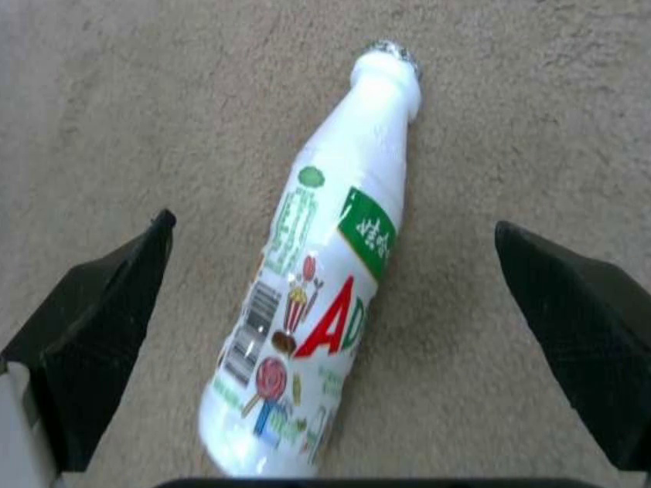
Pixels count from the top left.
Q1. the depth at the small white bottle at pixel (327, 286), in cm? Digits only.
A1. 14.3

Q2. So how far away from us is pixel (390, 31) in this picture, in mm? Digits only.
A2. 186

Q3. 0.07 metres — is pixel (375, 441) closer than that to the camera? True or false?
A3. false

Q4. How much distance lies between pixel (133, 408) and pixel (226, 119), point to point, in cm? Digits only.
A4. 11.2

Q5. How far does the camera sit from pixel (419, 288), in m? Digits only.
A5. 0.156

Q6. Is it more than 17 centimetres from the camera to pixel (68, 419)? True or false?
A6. false

